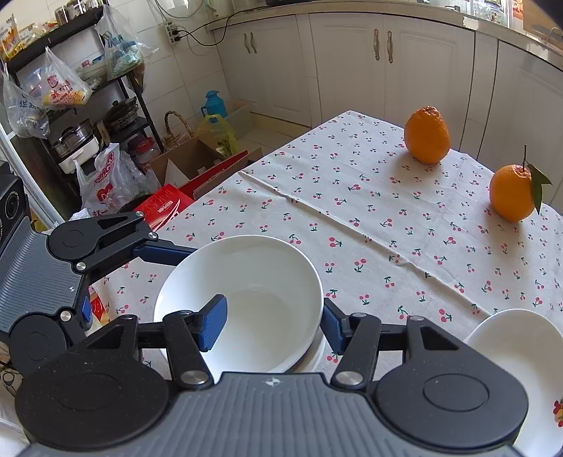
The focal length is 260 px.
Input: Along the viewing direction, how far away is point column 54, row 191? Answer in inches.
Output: 37.6 inches
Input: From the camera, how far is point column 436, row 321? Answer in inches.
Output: 8.3 inches
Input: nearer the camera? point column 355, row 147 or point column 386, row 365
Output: point column 386, row 365
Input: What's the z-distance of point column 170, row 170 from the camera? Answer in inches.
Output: 38.4 inches
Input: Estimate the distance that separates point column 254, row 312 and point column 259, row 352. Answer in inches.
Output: 1.2 inches
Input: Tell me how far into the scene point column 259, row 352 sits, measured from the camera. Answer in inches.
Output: 6.2 inches
